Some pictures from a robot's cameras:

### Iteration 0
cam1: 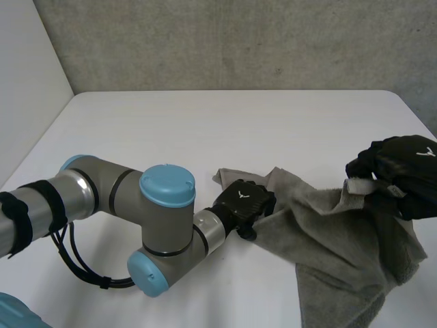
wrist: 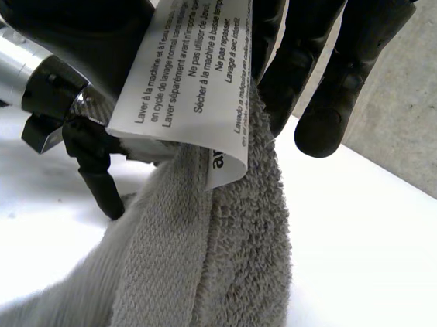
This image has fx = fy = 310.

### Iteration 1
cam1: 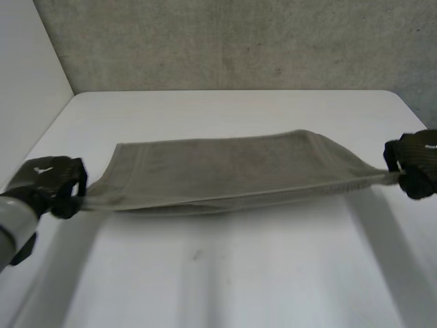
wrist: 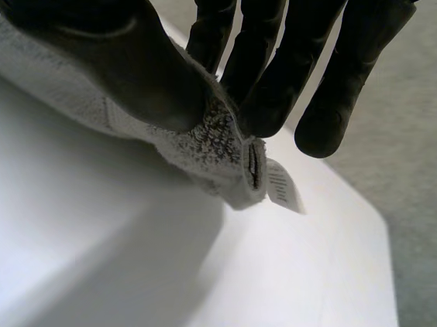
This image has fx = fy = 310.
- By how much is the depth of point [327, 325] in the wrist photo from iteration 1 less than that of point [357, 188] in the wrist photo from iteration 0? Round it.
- 26 cm.
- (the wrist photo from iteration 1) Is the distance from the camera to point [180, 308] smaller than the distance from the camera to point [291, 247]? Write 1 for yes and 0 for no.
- 1
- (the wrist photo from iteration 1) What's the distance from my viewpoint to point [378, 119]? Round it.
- 65 cm.
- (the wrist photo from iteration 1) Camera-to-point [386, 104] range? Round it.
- 63 cm.
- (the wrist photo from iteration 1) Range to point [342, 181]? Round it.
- 70 cm.
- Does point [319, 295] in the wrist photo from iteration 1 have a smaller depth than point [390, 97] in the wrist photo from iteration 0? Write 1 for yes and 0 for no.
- 1
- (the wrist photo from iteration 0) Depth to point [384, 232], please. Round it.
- 48 cm.
